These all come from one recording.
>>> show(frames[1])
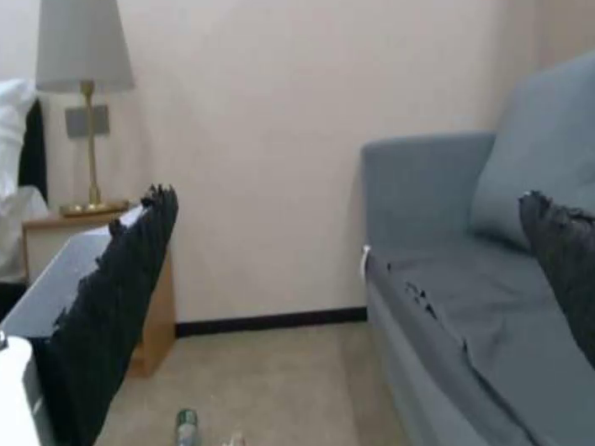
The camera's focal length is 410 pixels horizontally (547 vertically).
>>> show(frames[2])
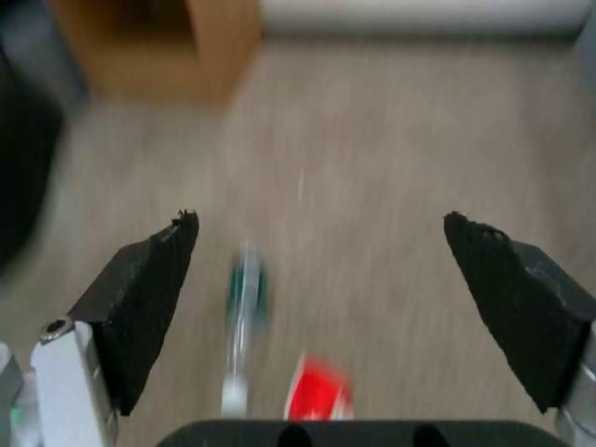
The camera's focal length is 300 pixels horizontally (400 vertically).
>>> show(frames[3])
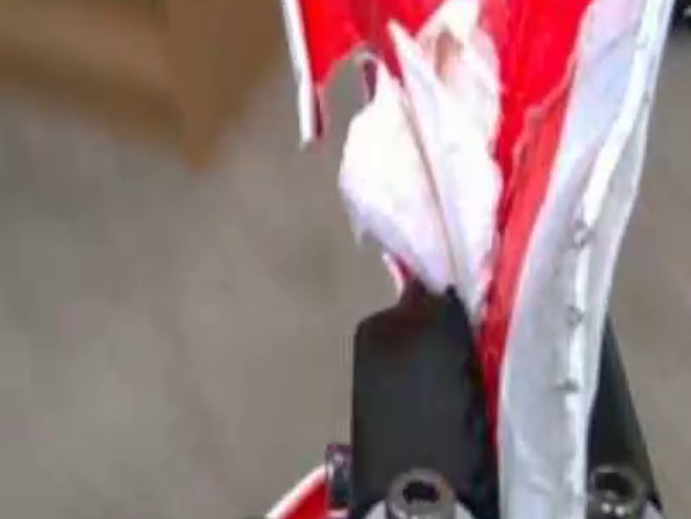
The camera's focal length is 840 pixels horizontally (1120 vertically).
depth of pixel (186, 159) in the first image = 6 feet
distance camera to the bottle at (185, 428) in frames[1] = 4 feet
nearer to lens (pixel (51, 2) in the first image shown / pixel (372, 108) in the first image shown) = pixel (51, 2) in the first image shown
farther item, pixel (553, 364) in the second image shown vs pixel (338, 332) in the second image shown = pixel (338, 332) in the second image shown
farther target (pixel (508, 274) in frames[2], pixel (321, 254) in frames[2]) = pixel (321, 254) in frames[2]
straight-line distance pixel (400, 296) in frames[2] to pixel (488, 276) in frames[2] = 1 foot
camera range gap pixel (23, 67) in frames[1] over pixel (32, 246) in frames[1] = 1 foot
